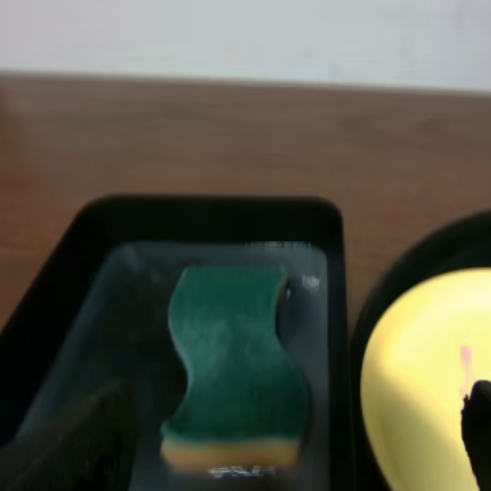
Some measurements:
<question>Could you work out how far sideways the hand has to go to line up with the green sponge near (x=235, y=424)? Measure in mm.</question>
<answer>29 millimetres left</answer>
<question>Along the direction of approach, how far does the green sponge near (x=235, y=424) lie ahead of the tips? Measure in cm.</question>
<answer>7.8 centimetres</answer>
